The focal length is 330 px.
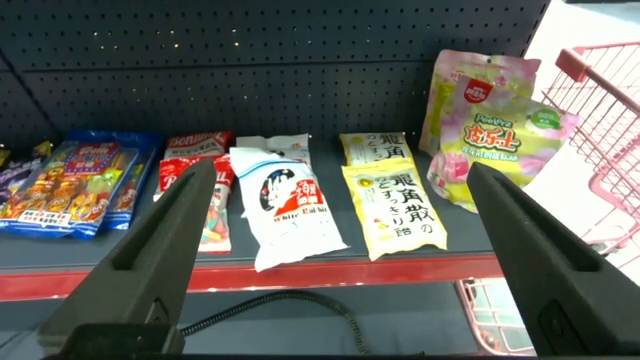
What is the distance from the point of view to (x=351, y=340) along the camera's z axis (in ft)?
2.41

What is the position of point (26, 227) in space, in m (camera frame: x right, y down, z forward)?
(-0.421, 0.059, 0.465)

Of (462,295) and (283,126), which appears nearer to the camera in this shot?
(283,126)

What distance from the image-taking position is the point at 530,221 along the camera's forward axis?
97 mm

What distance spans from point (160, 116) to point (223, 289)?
1.127ft

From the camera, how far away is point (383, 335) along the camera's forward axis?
0.74 meters

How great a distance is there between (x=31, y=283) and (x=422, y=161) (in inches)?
25.14

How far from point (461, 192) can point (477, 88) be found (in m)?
0.16

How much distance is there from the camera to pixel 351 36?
1.695 feet

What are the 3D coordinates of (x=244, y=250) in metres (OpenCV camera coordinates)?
(-0.107, 0.091, 0.463)

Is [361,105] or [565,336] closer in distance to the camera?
[565,336]

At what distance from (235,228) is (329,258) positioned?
0.15 meters

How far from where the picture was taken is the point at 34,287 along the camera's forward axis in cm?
45.6

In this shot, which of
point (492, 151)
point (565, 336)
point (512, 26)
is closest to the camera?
point (565, 336)

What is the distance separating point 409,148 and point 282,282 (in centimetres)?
33.3

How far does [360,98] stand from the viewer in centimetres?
59.5

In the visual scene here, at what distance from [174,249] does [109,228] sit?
480 mm

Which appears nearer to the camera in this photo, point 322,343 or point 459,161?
point 459,161

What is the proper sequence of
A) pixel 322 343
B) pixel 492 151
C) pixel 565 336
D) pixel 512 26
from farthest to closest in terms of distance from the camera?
pixel 322 343
pixel 512 26
pixel 492 151
pixel 565 336

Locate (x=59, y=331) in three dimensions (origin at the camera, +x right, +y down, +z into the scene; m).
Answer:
(-0.052, 0.029, 0.064)

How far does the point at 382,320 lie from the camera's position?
76.2 centimetres

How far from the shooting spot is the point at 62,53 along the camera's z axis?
506mm

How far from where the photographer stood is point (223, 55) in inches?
20.65
